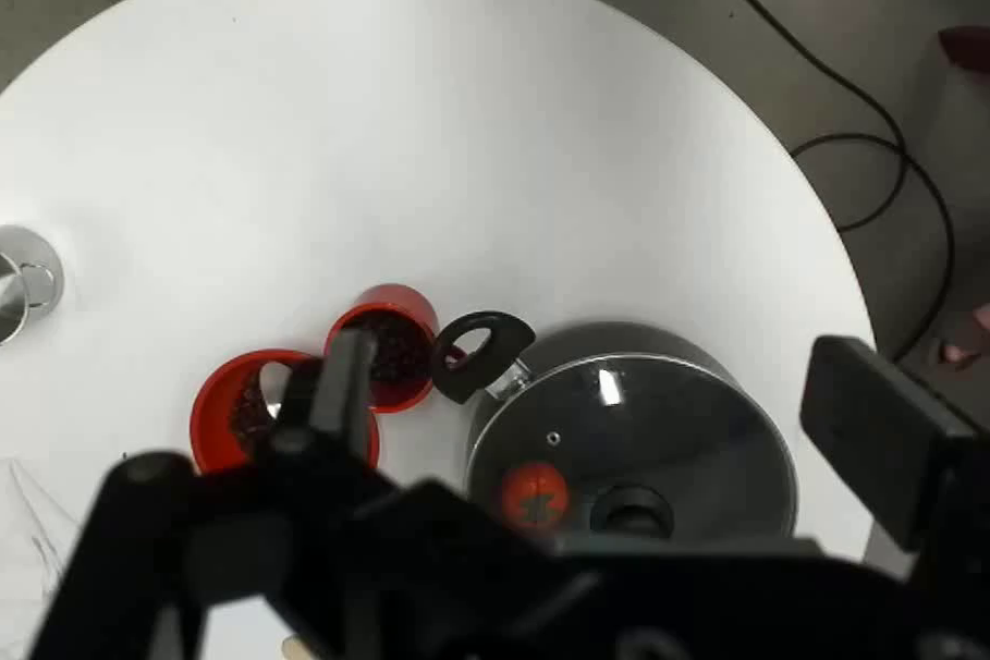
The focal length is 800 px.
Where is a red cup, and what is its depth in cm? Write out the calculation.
Pixel: (391, 309)
Edges: (356, 299), (430, 391)
Apparent size = sqrt((430 - 356)^2 + (391 - 299)^2) = 118 px
Real size: about 9.6 cm
Distance = focal length * real size / apparent size = 800 * 9.6 / 118 = 65.1 cm
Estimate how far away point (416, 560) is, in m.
0.09
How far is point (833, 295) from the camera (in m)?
0.66
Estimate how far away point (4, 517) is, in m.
0.77
